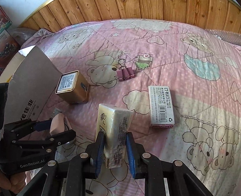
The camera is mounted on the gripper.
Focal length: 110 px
Does the pink cartoon quilt at pixel <202, 93> lie beyond 25 centimeters of the camera?
A: Yes
B: No
Answer: B
Does the surface at <184, 146> lie beyond 6 centimeters of the camera?
A: No
B: Yes
Answer: B
Does the cream tissue pack at pixel <114, 126> lie beyond 20 centimeters of the camera?
A: Yes
B: No
Answer: B
